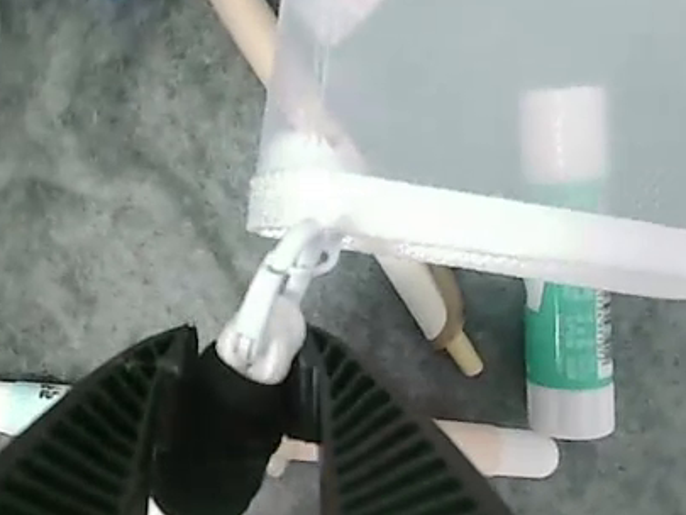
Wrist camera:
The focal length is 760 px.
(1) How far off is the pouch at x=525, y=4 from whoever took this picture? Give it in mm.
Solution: 185 mm
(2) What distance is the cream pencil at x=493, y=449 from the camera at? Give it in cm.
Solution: 18.9 cm
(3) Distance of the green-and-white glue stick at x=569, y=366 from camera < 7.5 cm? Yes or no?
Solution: no
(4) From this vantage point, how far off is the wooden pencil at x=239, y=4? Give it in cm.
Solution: 17.4 cm
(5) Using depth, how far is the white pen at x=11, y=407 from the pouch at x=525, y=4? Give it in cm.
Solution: 15.4 cm
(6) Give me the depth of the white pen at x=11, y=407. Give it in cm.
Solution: 17.2 cm
